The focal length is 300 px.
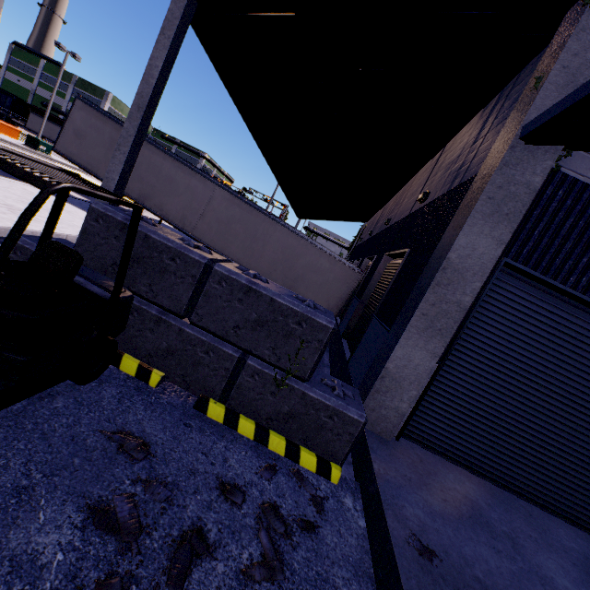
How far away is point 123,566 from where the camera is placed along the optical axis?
2082mm

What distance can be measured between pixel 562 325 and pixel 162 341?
640 cm

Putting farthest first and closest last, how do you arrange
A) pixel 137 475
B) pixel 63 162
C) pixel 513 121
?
pixel 63 162, pixel 513 121, pixel 137 475

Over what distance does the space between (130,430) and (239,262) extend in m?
10.7

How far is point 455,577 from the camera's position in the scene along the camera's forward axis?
287 cm

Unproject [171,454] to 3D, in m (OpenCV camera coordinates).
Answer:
(-1.32, 1.70, 3.16)

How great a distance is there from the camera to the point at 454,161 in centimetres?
770

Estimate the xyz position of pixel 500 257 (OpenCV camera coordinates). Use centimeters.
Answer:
(327, -60, 470)

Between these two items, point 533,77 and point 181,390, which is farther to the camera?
point 533,77

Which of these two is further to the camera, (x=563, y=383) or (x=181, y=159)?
(x=181, y=159)

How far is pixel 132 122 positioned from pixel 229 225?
8230 millimetres

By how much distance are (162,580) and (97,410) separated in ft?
6.00

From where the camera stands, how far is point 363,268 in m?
15.6

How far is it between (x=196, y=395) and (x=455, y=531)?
373 cm

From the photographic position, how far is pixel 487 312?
4.98m

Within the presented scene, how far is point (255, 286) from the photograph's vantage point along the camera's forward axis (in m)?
4.13

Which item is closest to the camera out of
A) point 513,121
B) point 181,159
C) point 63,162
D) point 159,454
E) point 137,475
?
point 137,475

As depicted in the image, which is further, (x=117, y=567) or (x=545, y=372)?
(x=545, y=372)

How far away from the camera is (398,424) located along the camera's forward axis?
194 inches

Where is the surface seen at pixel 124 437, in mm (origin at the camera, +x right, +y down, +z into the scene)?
(-1776, 1487, 3080)

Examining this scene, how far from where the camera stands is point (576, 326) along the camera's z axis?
16.0 ft

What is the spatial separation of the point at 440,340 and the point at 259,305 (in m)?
2.95

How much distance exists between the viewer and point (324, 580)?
2.65 metres
